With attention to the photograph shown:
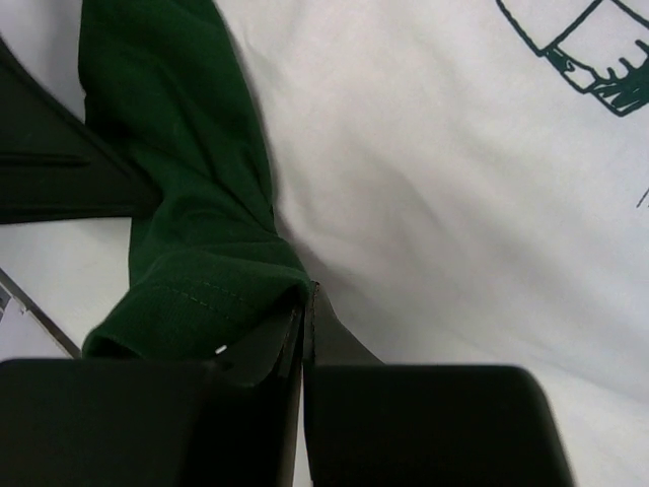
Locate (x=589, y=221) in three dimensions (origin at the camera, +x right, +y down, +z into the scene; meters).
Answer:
(0.099, -0.010, 0.146)

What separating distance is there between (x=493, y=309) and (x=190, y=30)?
0.176 m

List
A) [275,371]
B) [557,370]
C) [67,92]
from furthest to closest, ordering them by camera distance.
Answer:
[67,92]
[557,370]
[275,371]

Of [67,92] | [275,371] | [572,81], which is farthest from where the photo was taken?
[67,92]

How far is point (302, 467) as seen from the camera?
0.073m

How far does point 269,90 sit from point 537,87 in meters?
0.110

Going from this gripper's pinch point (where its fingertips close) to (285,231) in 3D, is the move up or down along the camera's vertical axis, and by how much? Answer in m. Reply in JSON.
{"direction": "up", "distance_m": 0.025}

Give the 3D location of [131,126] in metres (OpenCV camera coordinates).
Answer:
(-0.090, -0.057, 0.182)

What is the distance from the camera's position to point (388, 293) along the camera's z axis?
0.585 ft

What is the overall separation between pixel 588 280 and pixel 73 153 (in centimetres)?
20.7

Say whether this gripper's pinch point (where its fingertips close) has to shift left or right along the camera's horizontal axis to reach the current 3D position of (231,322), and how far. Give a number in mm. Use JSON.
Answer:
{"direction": "left", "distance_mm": 19}

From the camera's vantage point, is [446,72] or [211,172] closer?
[446,72]

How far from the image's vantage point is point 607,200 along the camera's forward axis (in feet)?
0.470

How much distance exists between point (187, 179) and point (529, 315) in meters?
0.155

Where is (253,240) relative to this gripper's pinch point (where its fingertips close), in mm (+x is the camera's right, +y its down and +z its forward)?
(-24, -20, 18)

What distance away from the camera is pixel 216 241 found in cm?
16.3

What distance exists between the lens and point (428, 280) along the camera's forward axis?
6.73 inches

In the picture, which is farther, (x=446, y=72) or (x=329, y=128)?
(x=329, y=128)

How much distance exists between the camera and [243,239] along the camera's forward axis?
166mm

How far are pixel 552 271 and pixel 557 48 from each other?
82mm

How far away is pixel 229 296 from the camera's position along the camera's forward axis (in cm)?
11.0

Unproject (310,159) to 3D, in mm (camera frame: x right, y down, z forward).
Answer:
(-6, -41, 179)

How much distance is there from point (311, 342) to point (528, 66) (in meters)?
0.129

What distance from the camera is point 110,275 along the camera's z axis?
0.242 meters

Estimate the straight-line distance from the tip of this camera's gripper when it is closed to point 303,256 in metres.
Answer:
0.043

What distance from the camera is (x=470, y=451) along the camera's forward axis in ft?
0.096

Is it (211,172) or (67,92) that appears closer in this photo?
(211,172)
